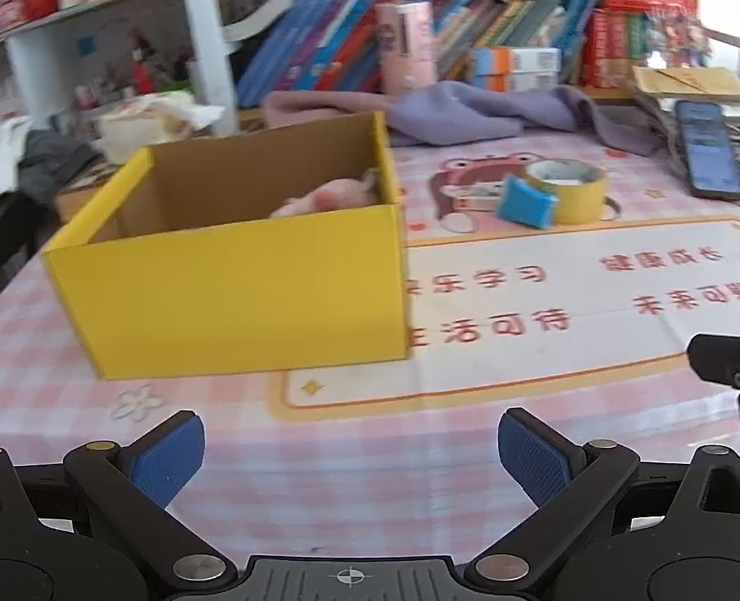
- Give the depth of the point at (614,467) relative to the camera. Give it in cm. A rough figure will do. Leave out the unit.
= 8
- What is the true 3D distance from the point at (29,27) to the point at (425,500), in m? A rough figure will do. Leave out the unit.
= 0.98
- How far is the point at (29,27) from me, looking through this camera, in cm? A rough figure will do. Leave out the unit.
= 69
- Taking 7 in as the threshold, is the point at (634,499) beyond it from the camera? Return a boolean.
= False
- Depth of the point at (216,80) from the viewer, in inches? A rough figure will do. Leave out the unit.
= 29
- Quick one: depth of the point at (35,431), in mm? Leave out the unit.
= 319
